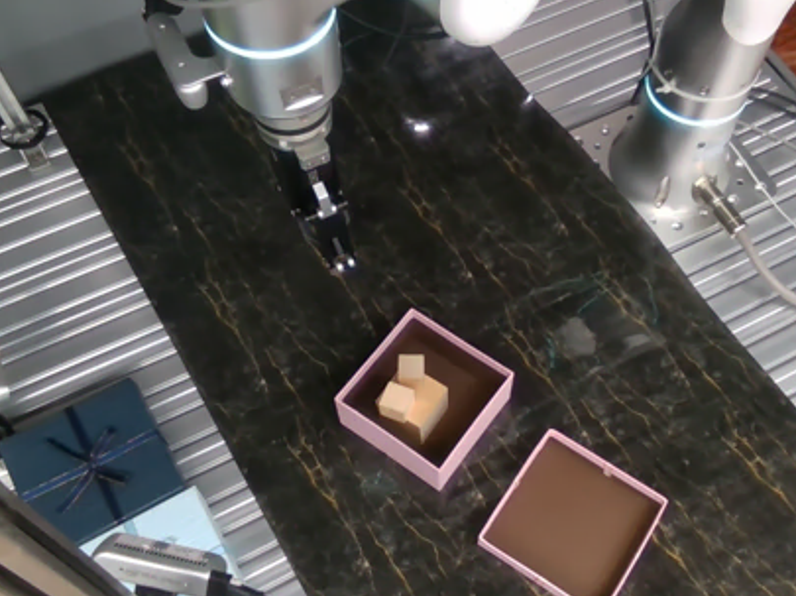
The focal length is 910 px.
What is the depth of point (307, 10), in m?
0.662
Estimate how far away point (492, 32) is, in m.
0.654
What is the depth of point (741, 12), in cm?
91.8
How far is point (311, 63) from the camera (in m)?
0.706
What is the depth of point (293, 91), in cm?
71.9
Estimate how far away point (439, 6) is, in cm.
63.3
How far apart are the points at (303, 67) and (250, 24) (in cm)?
6.1
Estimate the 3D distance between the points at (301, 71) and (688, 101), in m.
0.525
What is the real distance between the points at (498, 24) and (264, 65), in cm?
18.5
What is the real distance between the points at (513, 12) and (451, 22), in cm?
4.9
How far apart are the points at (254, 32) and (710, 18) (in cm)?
51.6
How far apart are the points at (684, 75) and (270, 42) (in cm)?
53.8
